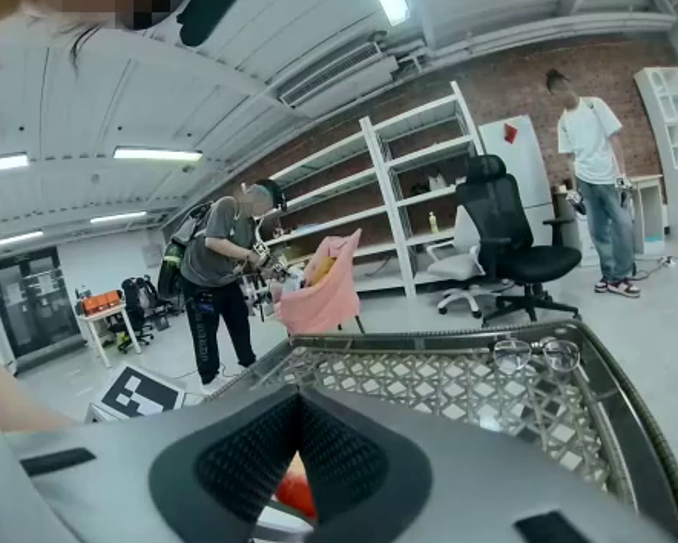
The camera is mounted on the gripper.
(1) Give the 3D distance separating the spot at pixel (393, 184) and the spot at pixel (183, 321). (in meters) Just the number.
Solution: 3.9
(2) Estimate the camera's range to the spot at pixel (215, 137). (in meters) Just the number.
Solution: 2.5
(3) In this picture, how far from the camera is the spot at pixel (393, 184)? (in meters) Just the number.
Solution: 2.2
